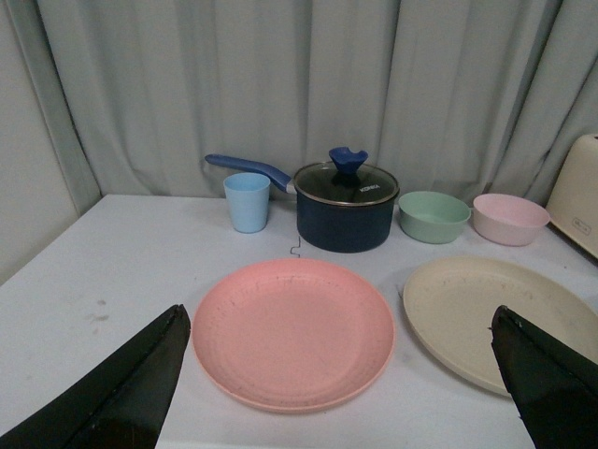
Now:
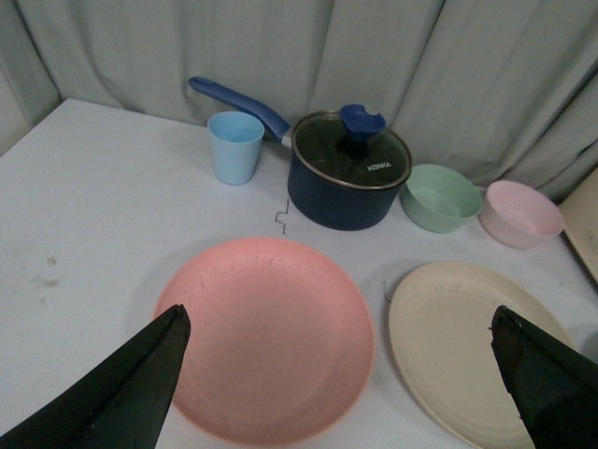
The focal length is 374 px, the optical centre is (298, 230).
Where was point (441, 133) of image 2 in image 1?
[419, 163]
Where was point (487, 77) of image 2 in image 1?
[441, 108]
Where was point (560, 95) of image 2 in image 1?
[505, 112]
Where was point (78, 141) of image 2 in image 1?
[118, 220]
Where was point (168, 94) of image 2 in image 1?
[189, 173]
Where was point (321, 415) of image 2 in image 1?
[356, 385]
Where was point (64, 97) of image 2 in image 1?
[104, 193]
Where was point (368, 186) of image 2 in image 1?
[364, 202]
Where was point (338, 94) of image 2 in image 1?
[326, 146]
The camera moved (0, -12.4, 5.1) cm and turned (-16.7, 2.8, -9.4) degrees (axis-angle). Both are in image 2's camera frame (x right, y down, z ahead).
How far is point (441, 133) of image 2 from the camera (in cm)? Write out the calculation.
In image 1: (419, 163)
Lens distortion: small
Without the rotation = (419, 163) rotated by (16.7, -2.8, 9.4) degrees = (429, 65)
Parallax in y = 65 - 133 = -68 px
Pixels from centre = 65 - 230 = -165 px
Depth = (focal length * move down - pixels from centre * move ahead) / parallax = (374 * (-12.4) - (-165) * 5.1) / (-68) = (-4637.6 - (-841.5)) / (-68) = -3796.1 / (-68) = 55.8 cm
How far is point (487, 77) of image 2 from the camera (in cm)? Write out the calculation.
In image 1: (441, 108)
Lens distortion: small
Without the rotation = (441, 108) rotated by (16.7, -2.8, 9.4) degrees = (469, 4)
Parallax in y = 4 - 77 = -73 px
Pixels from centre = 4 - 230 = -226 px
Depth = (focal length * move down - pixels from centre * move ahead) / parallax = (374 * (-12.4) - (-226) * 5.1) / (-73) = (-4637.6 - (-1152.6)) / (-73) = -3485 / (-73) = 47.7 cm
